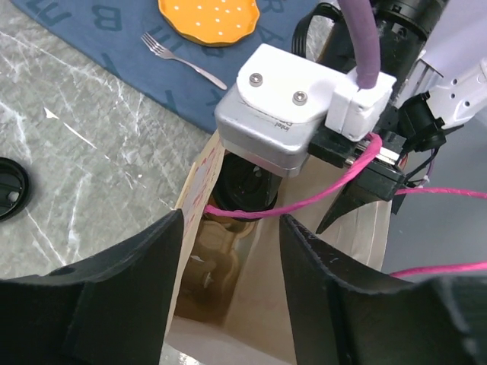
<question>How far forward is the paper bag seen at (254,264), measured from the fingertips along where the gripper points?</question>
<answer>8.5 cm</answer>
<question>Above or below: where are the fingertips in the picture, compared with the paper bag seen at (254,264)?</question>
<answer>above</answer>
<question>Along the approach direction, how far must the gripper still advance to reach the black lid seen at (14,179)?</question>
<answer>17.1 cm</answer>
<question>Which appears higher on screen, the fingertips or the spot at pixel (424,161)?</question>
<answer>the spot at pixel (424,161)</answer>
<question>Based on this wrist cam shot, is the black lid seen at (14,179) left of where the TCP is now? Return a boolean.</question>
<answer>true</answer>
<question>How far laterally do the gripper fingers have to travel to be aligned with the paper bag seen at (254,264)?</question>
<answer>right: 2.0 cm</answer>
